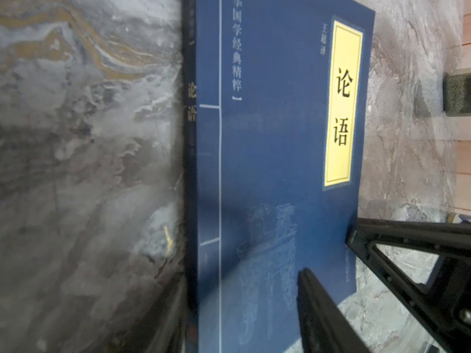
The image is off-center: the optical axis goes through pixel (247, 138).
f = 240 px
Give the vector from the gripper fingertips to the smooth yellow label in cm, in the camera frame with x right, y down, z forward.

(6.2, -7.4, 5.3)

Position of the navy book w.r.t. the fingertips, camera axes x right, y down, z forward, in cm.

(1.2, -5.5, 1.4)

